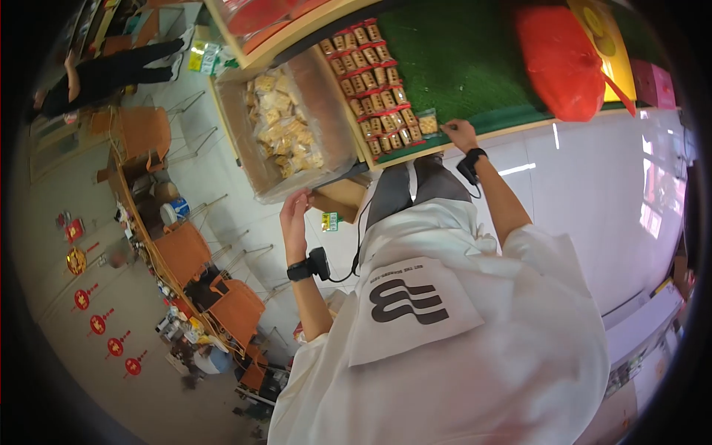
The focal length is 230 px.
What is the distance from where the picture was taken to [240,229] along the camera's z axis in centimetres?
209.0

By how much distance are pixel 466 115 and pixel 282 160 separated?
63.9cm

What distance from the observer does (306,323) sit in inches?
17.09

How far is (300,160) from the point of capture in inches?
29.61

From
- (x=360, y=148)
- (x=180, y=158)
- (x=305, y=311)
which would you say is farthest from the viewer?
(x=180, y=158)

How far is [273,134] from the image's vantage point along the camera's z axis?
0.71 meters

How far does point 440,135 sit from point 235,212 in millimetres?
1983

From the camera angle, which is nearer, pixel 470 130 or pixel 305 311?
pixel 305 311

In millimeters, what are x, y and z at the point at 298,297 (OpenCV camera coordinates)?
(-116, 165, 442)

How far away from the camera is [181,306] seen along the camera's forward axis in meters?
1.79

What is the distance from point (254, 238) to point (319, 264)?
74.12 inches

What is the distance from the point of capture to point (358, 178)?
57.09 inches

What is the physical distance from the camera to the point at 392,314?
0.846ft

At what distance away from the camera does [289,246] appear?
0.46 m

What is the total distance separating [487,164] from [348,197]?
3.715 feet

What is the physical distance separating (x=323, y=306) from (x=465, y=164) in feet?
1.54

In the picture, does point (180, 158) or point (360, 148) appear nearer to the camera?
point (360, 148)

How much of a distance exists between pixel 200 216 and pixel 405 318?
2535 mm

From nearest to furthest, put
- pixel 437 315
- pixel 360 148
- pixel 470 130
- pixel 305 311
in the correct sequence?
pixel 437 315 → pixel 305 311 → pixel 470 130 → pixel 360 148

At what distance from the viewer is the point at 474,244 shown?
1.186ft

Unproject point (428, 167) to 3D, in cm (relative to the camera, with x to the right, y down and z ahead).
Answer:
(32.1, -22.1, 94.3)

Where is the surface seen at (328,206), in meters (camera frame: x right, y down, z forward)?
(-0.188, -0.083, 1.637)

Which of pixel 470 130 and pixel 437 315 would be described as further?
pixel 470 130
